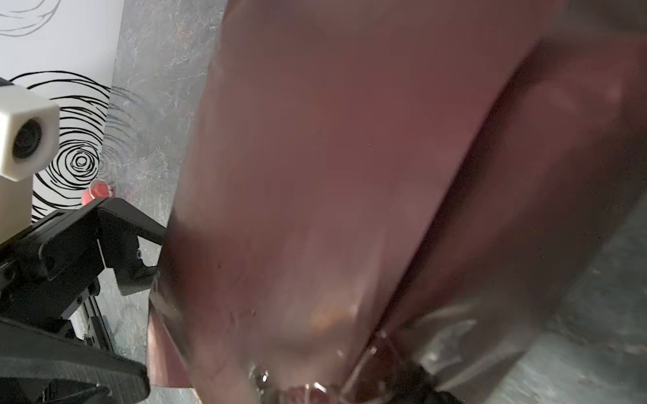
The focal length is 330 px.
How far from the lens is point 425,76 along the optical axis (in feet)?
0.24

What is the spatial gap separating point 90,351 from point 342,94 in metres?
0.13

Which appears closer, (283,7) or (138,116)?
(283,7)

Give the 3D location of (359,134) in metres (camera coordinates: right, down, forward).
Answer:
(0.008, -0.015, 0.082)

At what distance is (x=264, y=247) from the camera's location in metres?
0.10

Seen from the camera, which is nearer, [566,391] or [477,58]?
[477,58]

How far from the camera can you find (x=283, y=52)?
4.14 inches

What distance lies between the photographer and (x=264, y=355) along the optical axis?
95mm

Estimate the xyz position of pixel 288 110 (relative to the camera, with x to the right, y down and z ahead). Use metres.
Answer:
(-0.011, -0.025, 0.099)

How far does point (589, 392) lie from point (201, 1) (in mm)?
388

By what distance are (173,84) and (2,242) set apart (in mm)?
261

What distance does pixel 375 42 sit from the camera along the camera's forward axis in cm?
8.3

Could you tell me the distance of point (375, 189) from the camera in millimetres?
77

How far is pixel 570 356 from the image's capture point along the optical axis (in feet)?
0.40

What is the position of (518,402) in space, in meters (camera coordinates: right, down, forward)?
(0.070, 0.069, 0.129)

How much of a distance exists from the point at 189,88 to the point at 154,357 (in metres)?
0.26

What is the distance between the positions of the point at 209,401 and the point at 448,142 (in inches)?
4.51

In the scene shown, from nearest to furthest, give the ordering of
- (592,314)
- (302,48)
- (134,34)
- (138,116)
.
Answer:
(302,48) → (592,314) → (138,116) → (134,34)

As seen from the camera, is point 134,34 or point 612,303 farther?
point 134,34

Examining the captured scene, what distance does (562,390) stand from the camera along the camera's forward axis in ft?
0.40

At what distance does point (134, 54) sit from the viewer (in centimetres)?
46.5

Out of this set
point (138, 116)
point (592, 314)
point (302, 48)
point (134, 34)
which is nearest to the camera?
point (302, 48)
